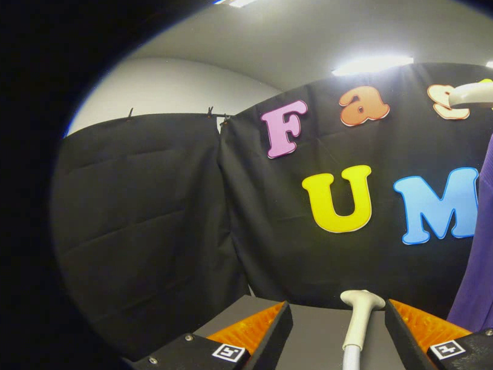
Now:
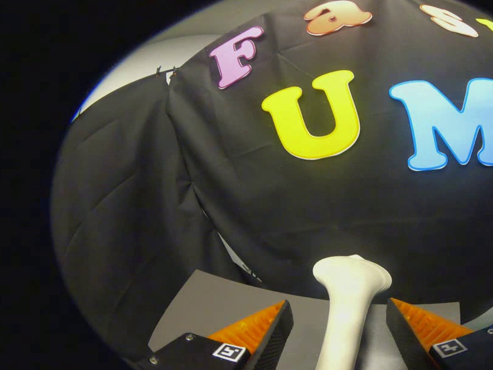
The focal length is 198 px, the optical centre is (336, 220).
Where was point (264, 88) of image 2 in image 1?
[305, 168]
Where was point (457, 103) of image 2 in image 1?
[439, 193]
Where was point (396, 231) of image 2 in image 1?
[391, 287]
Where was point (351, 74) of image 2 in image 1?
[369, 169]
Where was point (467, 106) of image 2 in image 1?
[446, 194]
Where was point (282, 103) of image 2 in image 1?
[318, 185]
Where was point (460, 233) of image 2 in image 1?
[440, 288]
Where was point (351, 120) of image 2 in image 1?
[366, 207]
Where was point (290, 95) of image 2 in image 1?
[324, 180]
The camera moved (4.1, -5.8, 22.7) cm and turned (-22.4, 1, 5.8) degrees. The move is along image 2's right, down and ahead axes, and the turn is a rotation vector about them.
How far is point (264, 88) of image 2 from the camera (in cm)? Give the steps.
In image 1: (305, 168)
Lens distortion: too large to triangulate
Depth by eye ≈ 48.1 cm
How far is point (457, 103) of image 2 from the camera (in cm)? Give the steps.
In image 1: (439, 193)
Lens distortion: too large to triangulate
Depth by eye ≈ 36.2 cm
